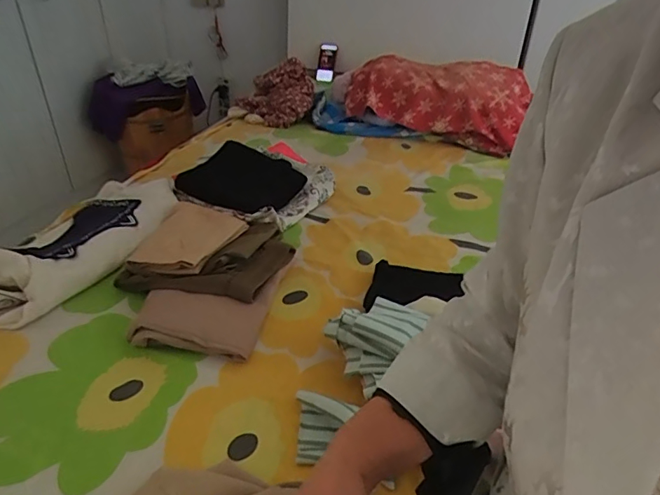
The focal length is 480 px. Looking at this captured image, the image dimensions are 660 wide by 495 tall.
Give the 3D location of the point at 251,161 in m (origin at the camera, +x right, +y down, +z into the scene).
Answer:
(-0.200, -0.218, 1.215)

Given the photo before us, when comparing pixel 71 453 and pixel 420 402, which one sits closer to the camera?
pixel 420 402

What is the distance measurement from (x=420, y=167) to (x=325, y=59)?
877mm

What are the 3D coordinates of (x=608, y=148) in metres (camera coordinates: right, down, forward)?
(0.125, -0.044, 0.214)

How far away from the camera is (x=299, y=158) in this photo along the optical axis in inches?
52.53

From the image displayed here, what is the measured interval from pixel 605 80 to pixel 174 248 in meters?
0.785

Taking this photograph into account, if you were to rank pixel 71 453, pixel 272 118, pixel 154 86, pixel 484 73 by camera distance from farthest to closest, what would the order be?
1. pixel 154 86
2. pixel 272 118
3. pixel 484 73
4. pixel 71 453

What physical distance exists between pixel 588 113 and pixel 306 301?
687mm

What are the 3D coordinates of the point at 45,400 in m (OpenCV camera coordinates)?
(-0.399, 0.215, 0.671)

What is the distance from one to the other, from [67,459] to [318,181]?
80.5cm

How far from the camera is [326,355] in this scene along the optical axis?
76.8cm

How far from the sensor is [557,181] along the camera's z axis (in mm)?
251

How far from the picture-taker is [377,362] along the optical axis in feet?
2.227

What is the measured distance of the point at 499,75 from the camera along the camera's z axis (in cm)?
151.6

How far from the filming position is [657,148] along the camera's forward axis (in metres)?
0.203

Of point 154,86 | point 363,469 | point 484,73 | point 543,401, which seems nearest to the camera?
point 543,401

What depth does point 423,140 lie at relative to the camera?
5.213 ft

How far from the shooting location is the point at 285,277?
905 millimetres

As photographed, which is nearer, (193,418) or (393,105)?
(193,418)

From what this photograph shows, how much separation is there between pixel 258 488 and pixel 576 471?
1.431 feet

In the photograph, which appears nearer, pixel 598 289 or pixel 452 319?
pixel 598 289

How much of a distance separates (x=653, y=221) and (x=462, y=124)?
135.6 centimetres

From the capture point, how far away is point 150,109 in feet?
6.782
